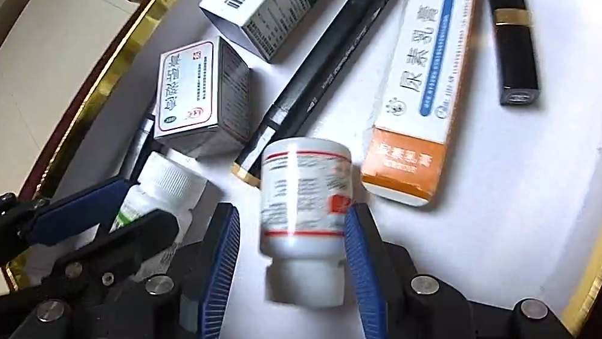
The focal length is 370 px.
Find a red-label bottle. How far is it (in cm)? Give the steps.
Pixel: (304, 208)
Endpoints: (300, 306), (310, 137)
Apparent size = sqrt((310 - 300)^2 + (306 - 137)^2) = 169 px
Actual size: about 6.1 cm
Distance from the camera = focal length * actual size / apparent size = 370 * 6.1 / 169 = 13.4 cm
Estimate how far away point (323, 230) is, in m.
0.124
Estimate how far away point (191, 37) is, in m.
0.217
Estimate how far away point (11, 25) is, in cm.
219.5
